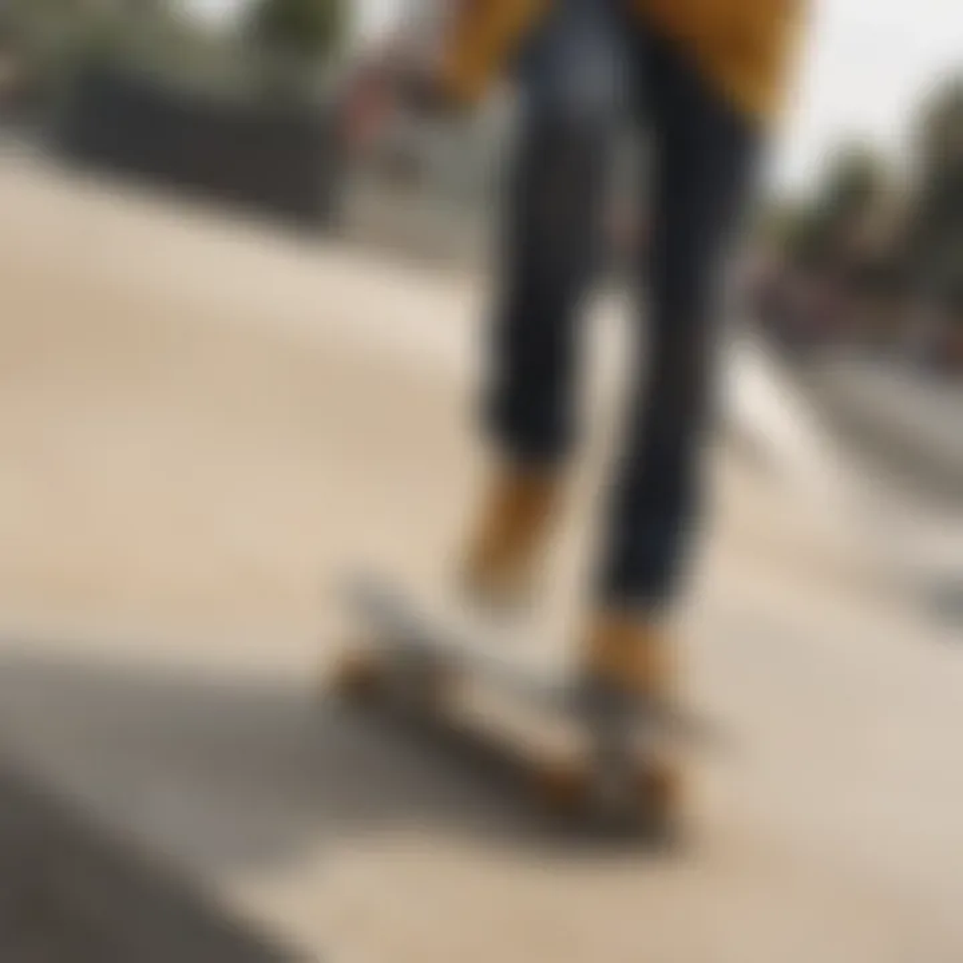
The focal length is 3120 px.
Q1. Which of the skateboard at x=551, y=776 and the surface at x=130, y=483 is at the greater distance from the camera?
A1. surface at x=130, y=483

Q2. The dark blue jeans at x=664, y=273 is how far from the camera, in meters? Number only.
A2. 4.46

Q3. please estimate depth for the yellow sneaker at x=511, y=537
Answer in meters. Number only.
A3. 4.76

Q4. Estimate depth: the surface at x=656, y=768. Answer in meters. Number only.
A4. 4.52

